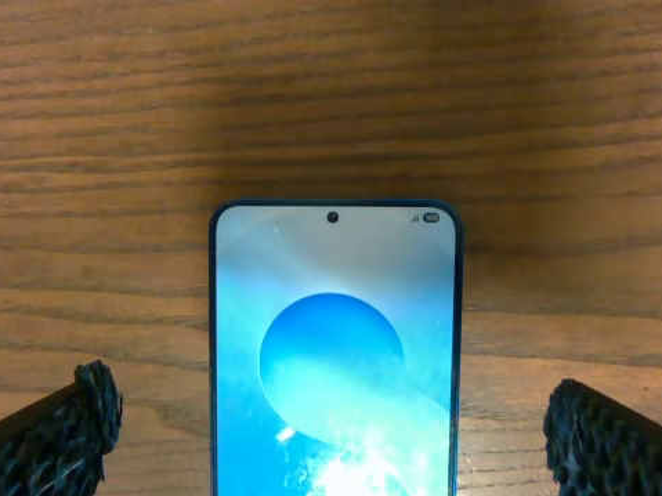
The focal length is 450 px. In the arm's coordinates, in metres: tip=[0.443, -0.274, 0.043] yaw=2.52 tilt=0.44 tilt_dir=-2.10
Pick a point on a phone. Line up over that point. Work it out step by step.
Phone: pixel (336, 271)
Spot straight below the gripper: (334, 361)
Gap right in the image ≈ 0.001 m
Gap up in the image ≈ 0.026 m
Image right, in the arm's axes = (cos(yaw), sin(yaw)) = (cos(2.52), sin(2.52)) = (-0.813, 0.582)
Image up, in the arm's axes = (-sin(yaw), cos(yaw)) = (-0.582, -0.813)
Move = gap right × image right + gap up × image up = 0.001 × (-0.813, 0.582) + 0.026 × (-0.582, -0.813) = (-0.016, -0.021) m
Goal = tip + move = (0.443, -0.274) + (-0.016, -0.021) = (0.427, -0.295) m
Length of the move = √((-0.016)² + (-0.021)²) = 0.026 m
Lined up already (within 0.02 m)? 0.026 ≥ 0.02, so no
